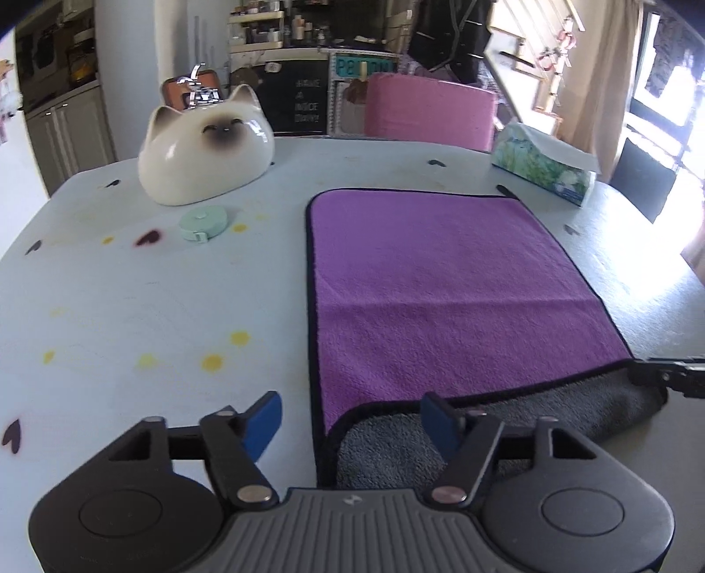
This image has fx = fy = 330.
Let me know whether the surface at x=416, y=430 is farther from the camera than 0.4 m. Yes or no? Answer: No.
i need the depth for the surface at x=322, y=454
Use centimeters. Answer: 15.3 cm.
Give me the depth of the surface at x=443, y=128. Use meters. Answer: 1.539 m.
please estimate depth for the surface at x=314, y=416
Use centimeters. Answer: 18.4 cm.
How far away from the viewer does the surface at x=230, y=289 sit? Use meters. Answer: 0.246 m.
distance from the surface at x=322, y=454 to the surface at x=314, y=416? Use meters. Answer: 0.034 m.
